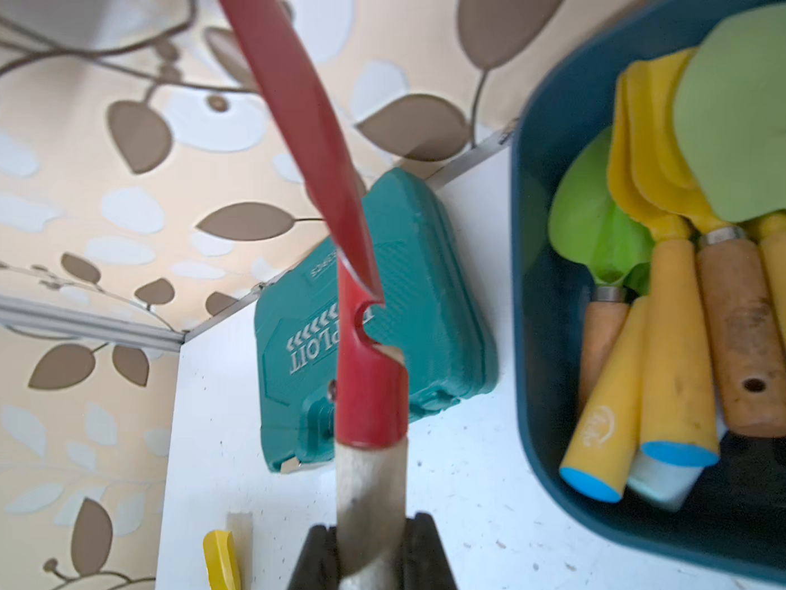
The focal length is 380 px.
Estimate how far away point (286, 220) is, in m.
0.439
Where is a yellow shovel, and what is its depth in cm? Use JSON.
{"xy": [224, 579], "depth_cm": 44.0}
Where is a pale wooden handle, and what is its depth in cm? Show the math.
Pixel: (744, 340)
Endpoints: (719, 242), (767, 437)
Apparent span = √((767 − 719)² + (437 − 242)²) = 201 px
Real span ≈ 8.2 cm
Depth = focal length × real span / apparent span = 380 × 8.2 / 201 = 15.5 cm
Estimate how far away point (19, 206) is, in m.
0.400
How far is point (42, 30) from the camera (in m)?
0.250
